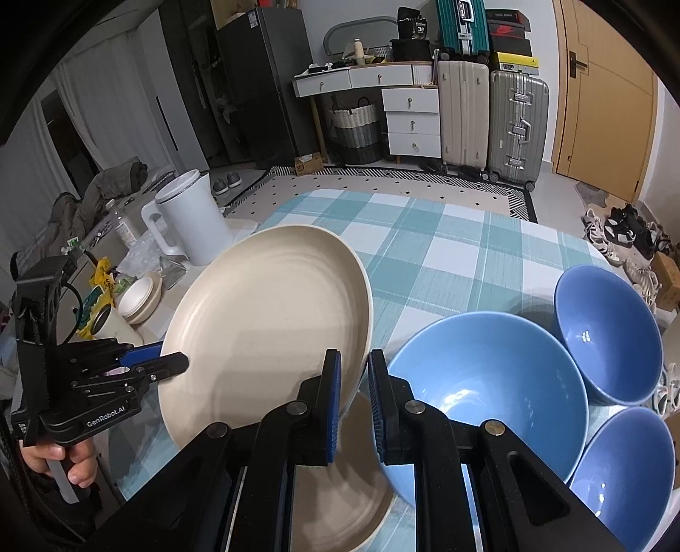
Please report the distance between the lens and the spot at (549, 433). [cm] Maybe 15.6 cm.
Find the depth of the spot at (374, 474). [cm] Somewhere near 19.5 cm.
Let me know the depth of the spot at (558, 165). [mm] The camera is 1478 mm from the spot at (558, 165).
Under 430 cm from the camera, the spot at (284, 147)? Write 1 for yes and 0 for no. 1
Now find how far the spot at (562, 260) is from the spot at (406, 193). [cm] Close to 124.9 cm.
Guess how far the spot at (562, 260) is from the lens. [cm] 34.3 cm, roughly.
